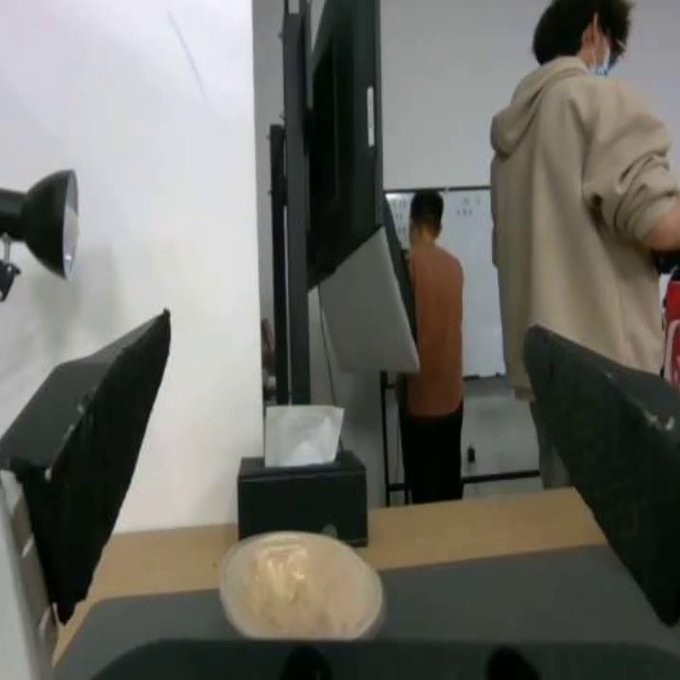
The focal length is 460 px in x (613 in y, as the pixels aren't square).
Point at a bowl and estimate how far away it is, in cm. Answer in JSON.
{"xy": [299, 585], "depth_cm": 51.1}
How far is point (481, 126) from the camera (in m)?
3.125
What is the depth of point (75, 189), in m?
0.697
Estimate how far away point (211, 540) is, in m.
0.776
